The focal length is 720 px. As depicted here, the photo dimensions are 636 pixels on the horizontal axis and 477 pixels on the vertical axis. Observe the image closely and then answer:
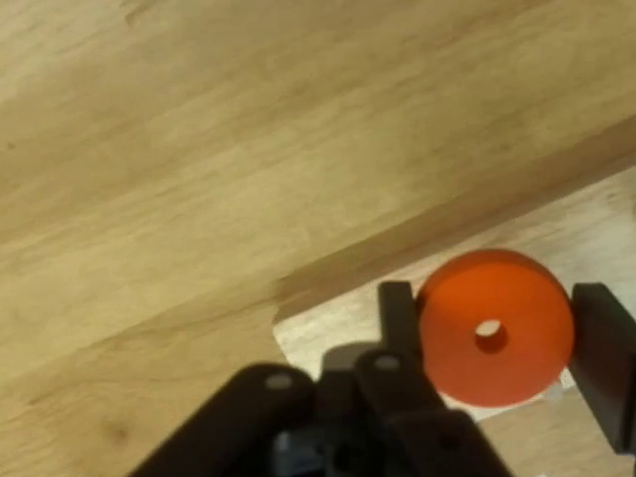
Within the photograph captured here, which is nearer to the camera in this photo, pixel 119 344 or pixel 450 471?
pixel 450 471

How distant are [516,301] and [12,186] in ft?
0.502

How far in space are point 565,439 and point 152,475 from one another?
165 millimetres

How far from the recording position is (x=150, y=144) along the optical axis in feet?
0.695

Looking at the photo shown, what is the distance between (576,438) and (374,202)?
3.91 inches

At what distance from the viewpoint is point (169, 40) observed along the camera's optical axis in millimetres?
201

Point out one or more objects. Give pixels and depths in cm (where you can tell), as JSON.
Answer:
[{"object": "bright orange-red round ring", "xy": [495, 377]}, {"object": "flat rectangular light-wood board", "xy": [596, 234], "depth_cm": 19.0}]

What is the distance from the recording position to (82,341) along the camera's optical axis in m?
0.238

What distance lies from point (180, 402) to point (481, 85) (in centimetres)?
13.9

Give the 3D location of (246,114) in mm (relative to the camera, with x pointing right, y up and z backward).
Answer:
(-20, 35, -205)

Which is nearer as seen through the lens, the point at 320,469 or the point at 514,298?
the point at 320,469

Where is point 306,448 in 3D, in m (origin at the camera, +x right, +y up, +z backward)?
(-0.002, -0.034, -0.115)

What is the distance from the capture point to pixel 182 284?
0.226 m

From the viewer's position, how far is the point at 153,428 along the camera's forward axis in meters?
0.246

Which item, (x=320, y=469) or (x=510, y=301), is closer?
(x=320, y=469)

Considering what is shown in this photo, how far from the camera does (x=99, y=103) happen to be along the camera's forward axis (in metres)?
0.210

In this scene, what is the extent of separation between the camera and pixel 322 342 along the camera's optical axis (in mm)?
215

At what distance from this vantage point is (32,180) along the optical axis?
0.222 meters
